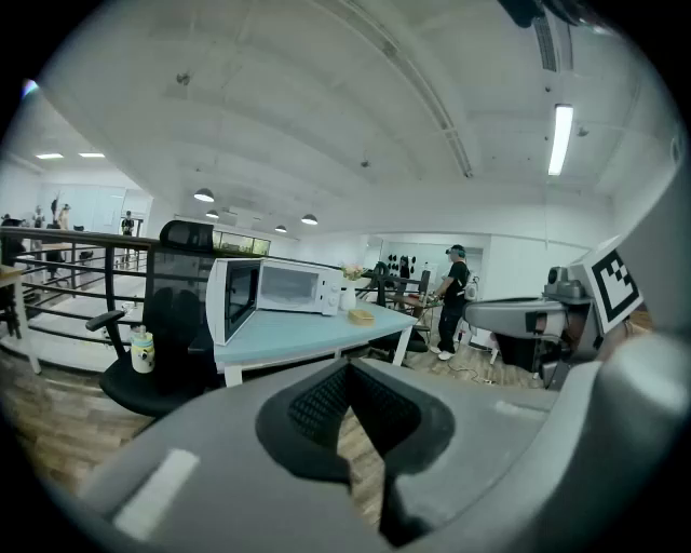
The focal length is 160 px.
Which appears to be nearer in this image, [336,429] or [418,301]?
[336,429]

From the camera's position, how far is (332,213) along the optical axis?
16.386ft

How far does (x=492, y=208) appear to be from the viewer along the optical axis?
2.409 metres

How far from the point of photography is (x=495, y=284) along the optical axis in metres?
2.525

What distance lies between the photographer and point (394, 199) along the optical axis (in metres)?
3.802

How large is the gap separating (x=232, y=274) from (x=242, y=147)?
13.271 feet

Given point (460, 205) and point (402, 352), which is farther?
point (460, 205)

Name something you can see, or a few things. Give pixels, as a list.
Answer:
- microwave [293,288]

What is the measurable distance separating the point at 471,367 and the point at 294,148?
5113 millimetres

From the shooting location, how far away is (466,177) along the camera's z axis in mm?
2656

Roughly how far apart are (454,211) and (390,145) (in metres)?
1.847

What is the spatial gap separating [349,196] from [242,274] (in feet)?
15.797

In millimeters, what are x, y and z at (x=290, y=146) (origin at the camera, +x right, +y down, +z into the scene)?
(-1173, -2731, 2771)

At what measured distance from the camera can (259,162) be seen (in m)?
3.148

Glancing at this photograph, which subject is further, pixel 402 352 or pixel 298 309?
pixel 402 352

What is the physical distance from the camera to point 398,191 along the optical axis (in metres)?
3.725

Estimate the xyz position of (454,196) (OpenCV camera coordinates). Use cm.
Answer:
(226.3, -172.7, 290.3)

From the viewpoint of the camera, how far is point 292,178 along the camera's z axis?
12.429ft
